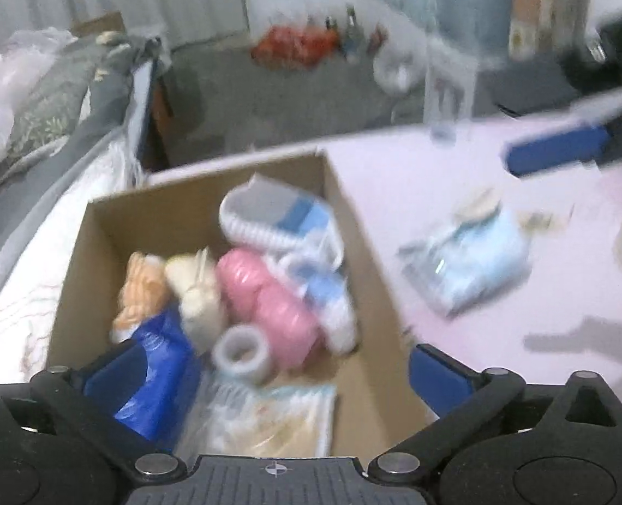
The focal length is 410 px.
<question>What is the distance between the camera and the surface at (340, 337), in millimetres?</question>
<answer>314</answer>
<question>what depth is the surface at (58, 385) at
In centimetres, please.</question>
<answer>7.9</answer>
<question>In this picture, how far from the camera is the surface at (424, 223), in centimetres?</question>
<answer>43.1</answer>
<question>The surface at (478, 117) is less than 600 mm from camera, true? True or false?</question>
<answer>False</answer>
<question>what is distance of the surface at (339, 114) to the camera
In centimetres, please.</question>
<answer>153.5</answer>
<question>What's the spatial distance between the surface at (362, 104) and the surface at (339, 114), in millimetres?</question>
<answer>121</answer>
